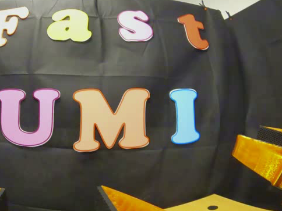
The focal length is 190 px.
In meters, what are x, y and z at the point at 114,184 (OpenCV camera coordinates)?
(-0.084, 0.389, 0.745)

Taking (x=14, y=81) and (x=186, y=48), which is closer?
(x=14, y=81)

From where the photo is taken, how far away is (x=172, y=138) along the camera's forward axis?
84.0cm

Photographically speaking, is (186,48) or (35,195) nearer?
(35,195)

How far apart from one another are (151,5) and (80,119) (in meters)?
0.842

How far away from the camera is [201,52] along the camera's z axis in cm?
95.3

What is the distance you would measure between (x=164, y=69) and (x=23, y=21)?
0.818m

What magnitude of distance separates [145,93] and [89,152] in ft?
1.226

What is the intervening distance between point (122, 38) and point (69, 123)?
1.758 ft

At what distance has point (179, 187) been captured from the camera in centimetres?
82.4

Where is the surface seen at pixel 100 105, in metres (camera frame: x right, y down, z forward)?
(-0.171, -0.003, 0.769)

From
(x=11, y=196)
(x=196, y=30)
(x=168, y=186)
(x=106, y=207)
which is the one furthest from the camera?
(x=196, y=30)

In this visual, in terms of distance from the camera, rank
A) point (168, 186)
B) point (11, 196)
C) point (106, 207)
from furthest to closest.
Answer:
point (168, 186) > point (11, 196) > point (106, 207)

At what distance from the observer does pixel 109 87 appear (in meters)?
0.798

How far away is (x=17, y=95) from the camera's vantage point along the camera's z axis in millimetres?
675

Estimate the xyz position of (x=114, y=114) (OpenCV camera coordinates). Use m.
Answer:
(-0.112, 0.042, 0.778)

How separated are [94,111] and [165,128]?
1.085 ft

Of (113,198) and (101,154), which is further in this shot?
(101,154)

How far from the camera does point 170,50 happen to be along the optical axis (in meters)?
0.911

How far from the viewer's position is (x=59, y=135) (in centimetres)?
70.0

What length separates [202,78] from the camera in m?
0.922

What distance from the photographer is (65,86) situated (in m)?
0.748

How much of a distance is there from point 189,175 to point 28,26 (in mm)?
1210
